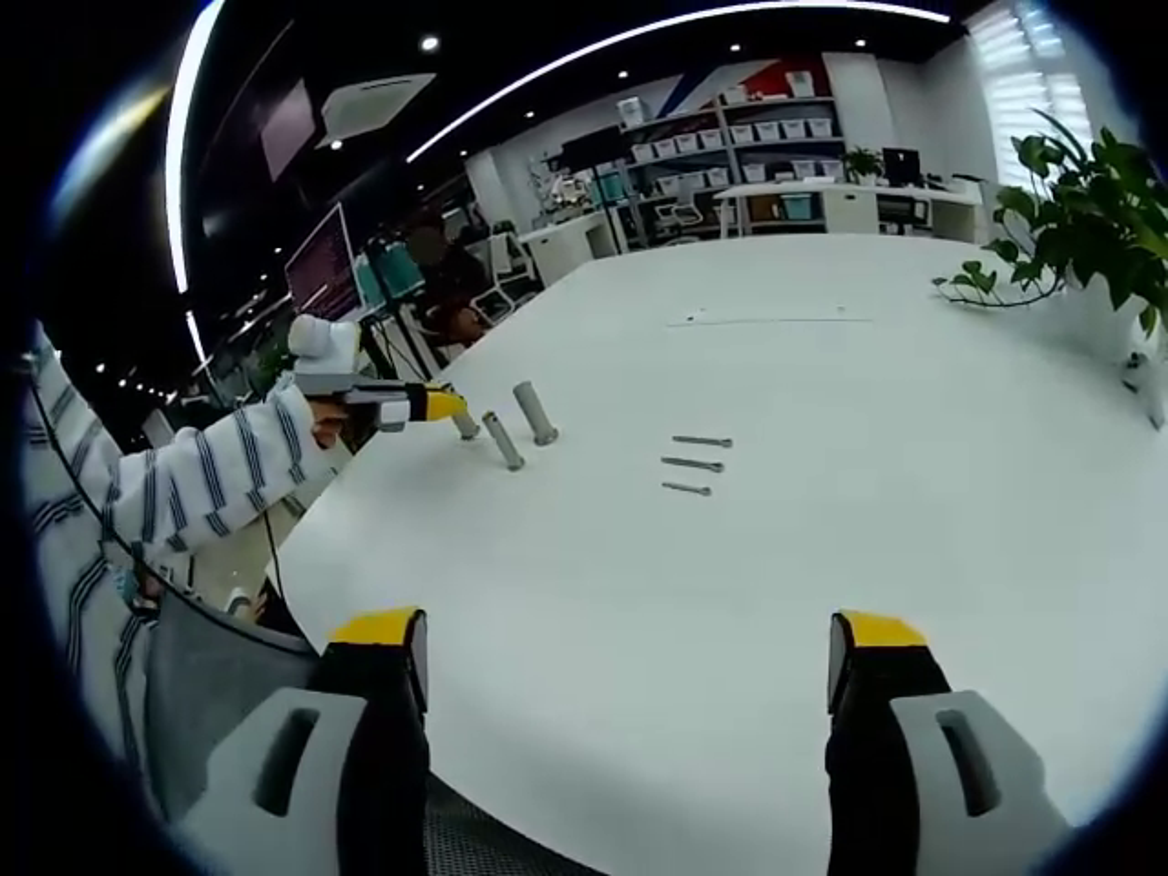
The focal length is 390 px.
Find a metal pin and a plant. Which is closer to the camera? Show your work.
Metal pin: pixel (524, 393), depth: about 36.0 cm
Plant: pixel (862, 163), depth: about 185.3 cm
Depths: 36.0 < 185.3
Closer: metal pin
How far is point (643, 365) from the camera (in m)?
0.459
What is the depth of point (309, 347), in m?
0.251
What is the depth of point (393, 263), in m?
1.562
